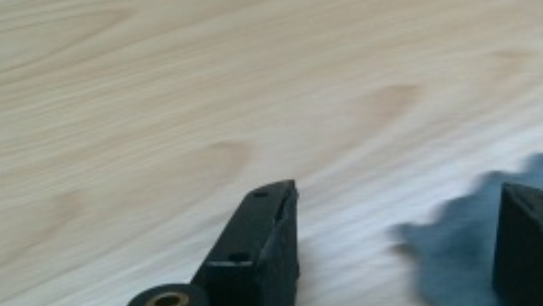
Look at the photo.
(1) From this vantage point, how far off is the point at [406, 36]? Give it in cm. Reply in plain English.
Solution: The range from the camera to the point at [406, 36] is 14.5 centimetres.
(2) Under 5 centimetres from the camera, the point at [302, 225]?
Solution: no
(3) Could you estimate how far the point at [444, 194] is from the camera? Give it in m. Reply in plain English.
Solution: Seen from the camera, the point at [444, 194] lies at a depth of 0.115 metres.
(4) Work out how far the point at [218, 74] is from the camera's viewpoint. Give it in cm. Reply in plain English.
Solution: Along the camera's viewing axis, the point at [218, 74] is 14.5 centimetres out.
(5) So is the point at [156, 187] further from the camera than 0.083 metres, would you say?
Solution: yes
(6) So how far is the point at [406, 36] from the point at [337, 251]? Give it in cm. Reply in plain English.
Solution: The 3D distance between the point at [406, 36] and the point at [337, 251] comes to 7.3 centimetres.
